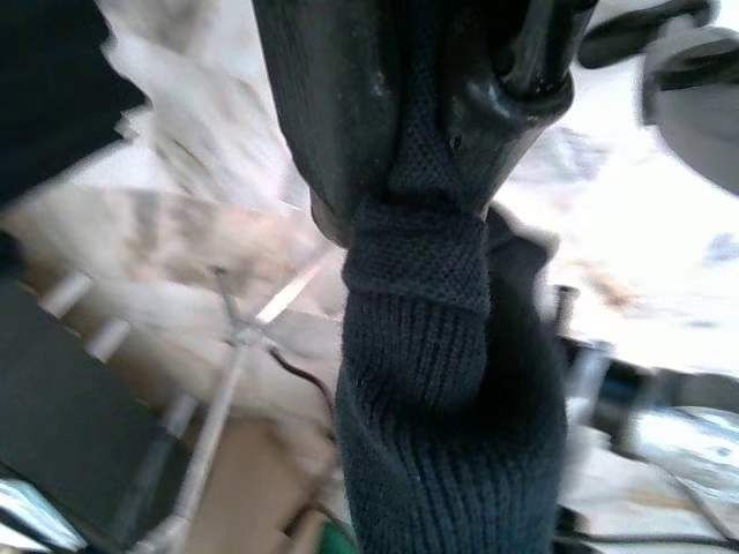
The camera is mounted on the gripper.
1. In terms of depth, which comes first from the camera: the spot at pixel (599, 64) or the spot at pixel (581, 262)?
The spot at pixel (599, 64), it seems.
